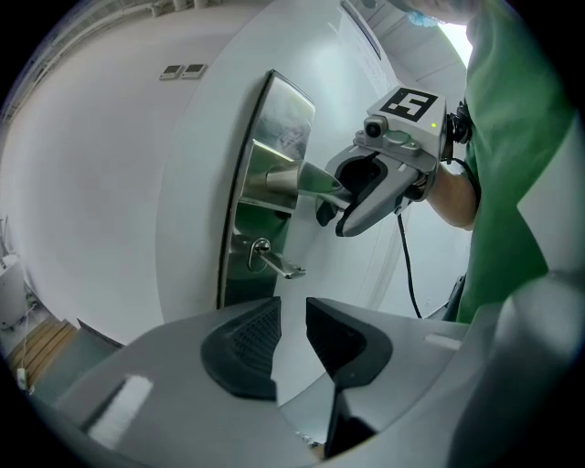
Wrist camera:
<question>Tell me the distance between the camera and the point at (237, 130). Answer in a sentence.</question>
<answer>The point at (237, 130) sits about 11.7 centimetres away.</answer>
<question>Tell me the distance from the viewpoint to the point at (370, 154). Tell me briefly.</question>
<answer>Somewhere near 13.2 centimetres.</answer>
<question>Checking: how far is the point at (237, 130) from the point at (389, 190)? Tell me briefly.</question>
<answer>Looks like 16.0 centimetres.</answer>
<question>Which is further into the scene, the point at (239, 158) or the point at (416, 206)? Tell me briefly.</question>
<answer>The point at (416, 206).</answer>
<question>What's the distance from my viewpoint to the point at (199, 276)? Answer in a sentence.</question>
<answer>It's 12.0 centimetres away.</answer>
